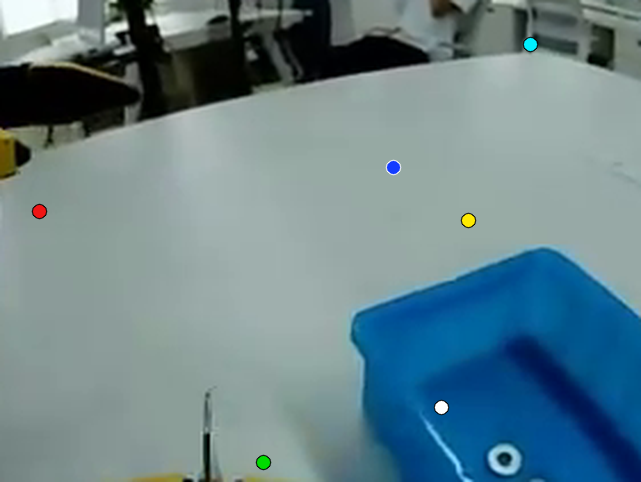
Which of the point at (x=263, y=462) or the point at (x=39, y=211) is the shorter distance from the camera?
The point at (x=263, y=462)
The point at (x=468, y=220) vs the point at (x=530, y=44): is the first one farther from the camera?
Nope
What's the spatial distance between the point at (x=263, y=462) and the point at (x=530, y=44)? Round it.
304 centimeters
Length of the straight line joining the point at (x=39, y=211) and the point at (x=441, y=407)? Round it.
40 centimeters
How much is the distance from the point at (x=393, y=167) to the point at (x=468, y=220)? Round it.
11 centimeters
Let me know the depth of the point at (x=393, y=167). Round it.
45 centimeters
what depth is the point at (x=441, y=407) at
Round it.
21 centimeters
